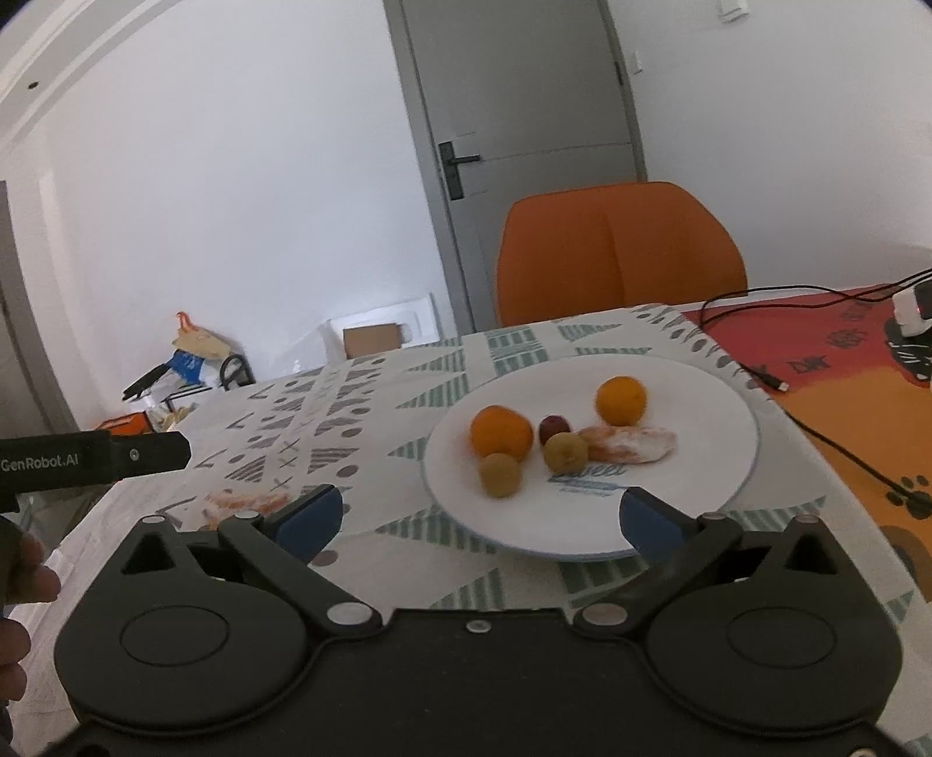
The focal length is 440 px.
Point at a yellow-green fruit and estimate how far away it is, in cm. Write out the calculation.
Location: (500, 471)
Edges: (495, 453), (506, 497)
Size in the image = √((506 - 495)² + (497 - 453)²) = 45 px
Actual size ≈ 2.8 cm
Depth = focal length × actual size / size in the image = 440 × 2.8 / 45 = 27.4 cm
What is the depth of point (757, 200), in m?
0.879
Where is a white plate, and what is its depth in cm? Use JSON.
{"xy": [558, 516], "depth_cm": 23.9}
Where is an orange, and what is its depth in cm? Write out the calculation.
Location: (500, 430)
Edges: (470, 430), (533, 434)
Size in the image = √((533 - 470)² + (434 - 430)²) = 63 px
Actual size ≈ 4.1 cm
Depth = focal length × actual size / size in the image = 440 × 4.1 / 63 = 28.6 cm
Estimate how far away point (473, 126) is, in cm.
145.9
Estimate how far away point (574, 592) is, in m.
0.194
